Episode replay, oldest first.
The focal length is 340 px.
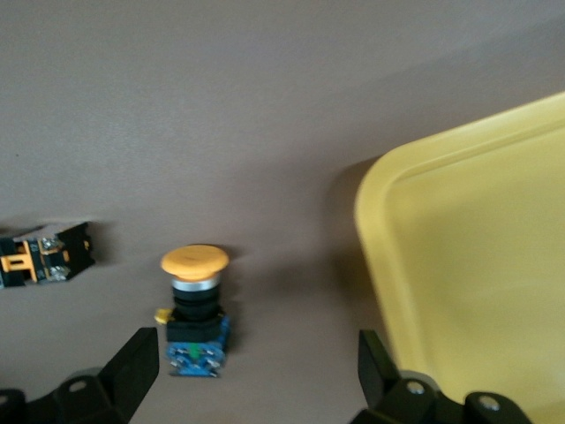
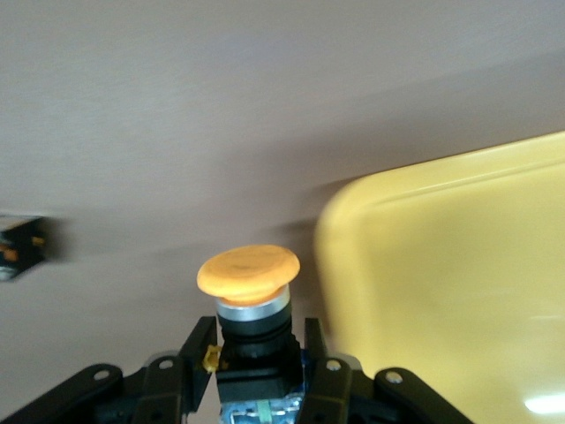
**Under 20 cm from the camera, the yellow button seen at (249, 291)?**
Yes.

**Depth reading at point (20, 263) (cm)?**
18.1 cm.

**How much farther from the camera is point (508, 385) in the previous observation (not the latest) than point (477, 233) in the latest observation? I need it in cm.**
3.9 cm.

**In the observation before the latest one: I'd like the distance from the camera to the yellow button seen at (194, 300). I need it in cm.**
20.0 cm.

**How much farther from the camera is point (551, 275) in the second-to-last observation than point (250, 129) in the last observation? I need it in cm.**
3.4 cm.

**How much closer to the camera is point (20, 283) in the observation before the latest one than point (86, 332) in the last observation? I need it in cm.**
3.1 cm.

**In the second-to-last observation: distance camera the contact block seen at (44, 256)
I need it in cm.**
18.8 cm.

